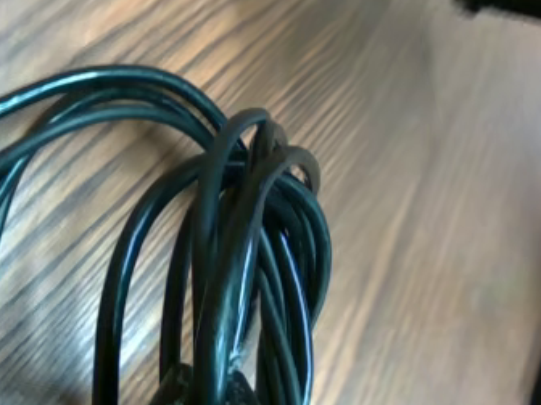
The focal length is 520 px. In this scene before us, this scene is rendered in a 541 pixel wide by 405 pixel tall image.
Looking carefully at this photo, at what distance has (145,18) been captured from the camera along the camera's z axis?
0.17 m

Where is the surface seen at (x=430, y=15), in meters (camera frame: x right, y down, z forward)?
(0.089, -0.106, 0.307)

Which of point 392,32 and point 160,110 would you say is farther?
point 392,32

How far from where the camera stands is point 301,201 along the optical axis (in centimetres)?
15.0

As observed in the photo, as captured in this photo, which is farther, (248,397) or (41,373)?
(41,373)

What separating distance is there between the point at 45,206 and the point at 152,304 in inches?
1.85

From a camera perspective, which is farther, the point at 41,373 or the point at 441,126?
the point at 441,126

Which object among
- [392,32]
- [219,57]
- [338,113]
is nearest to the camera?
[219,57]

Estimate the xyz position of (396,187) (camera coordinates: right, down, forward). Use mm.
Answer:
(63, -8, 274)

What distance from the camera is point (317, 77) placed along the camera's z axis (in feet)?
0.76

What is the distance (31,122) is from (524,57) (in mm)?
375

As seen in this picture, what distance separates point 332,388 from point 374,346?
35 mm

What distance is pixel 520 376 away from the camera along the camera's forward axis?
14.64 inches

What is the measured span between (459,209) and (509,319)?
9.7cm

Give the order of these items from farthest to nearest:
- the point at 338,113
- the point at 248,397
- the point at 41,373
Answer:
1. the point at 338,113
2. the point at 41,373
3. the point at 248,397

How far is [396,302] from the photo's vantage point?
0.880ft

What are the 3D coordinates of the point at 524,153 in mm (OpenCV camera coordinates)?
(181, -35, 396)

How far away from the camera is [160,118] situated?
0.537ft

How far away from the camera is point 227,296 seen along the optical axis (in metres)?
0.09

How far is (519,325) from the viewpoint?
37.4cm

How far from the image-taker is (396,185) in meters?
0.27

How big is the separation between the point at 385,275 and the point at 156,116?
0.15 metres

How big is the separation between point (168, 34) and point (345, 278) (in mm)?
130
